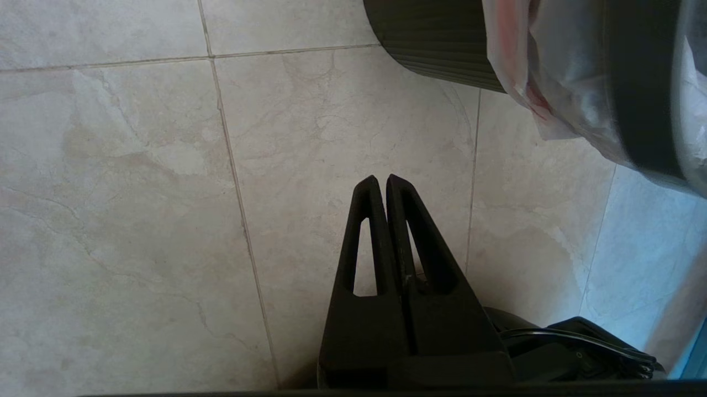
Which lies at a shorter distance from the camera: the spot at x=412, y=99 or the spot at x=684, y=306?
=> the spot at x=412, y=99
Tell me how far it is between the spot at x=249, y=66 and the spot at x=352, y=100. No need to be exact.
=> approx. 4 in
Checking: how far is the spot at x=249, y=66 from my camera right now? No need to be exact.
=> approx. 13 in
